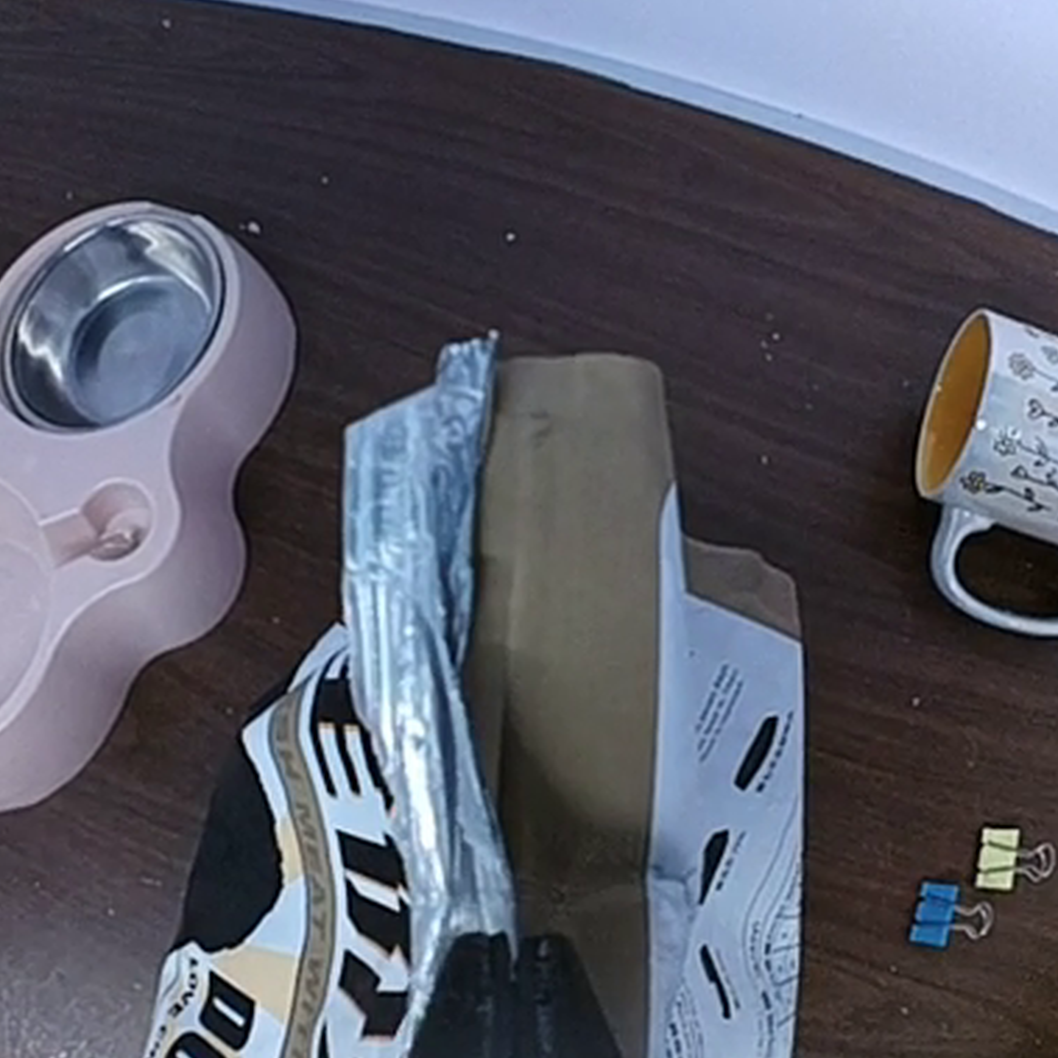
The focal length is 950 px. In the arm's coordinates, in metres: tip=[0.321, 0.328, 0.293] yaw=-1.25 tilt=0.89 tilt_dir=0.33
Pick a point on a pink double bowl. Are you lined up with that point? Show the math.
Pink double bowl: pixel (54, 540)
Where the gripper would land if it went straight down: (530, 933)
Error right in the picture ~ -0.194 m
Error up in the picture ~ 0.150 m
Picture right, in the arm's axes = (cos(yaw), sin(yaw)) = (cos(-1.25), sin(-1.25)) = (0.315, -0.949)
Picture up, in the arm's axes = (-sin(yaw), cos(yaw)) = (0.949, 0.315)
Move = error right * picture right + error up * picture up = -0.194 * (0.315, -0.949) + 0.150 * (0.949, 0.315) = (0.081, 0.231) m
Goal = tip + move = (0.321, 0.328) + (0.081, 0.231) = (0.402, 0.559) m
Distance to move = sqrt(0.081**2 + 0.231**2) = 0.245 m
Lined up (within 0.02 m)? 0.245 >= 0.02, so no
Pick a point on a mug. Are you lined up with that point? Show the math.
Mug: pixel (1053, 442)
Where the gripper would land if it went straight down: (530, 933)
Error right in the picture ~ 0.216 m
Error up in the picture ~ 0.165 m
Picture right, in the arm's axes = (cos(yaw), sin(yaw)) = (cos(-1.25), sin(-1.25)) = (0.315, -0.949)
Picture up, in the arm's axes = (-sin(yaw), cos(yaw)) = (0.949, 0.315)
Move = error right * picture right + error up * picture up = 0.216 * (0.315, -0.949) + 0.165 * (0.949, 0.315) = (0.225, -0.153) m
Goal = tip + move = (0.321, 0.328) + (0.225, -0.153) = (0.546, 0.175) m
Distance to move = sqrt(0.225**2 + (-0.153)**2) = 0.272 m
Lined up (within 0.02 m)? 0.272 >= 0.02, so no
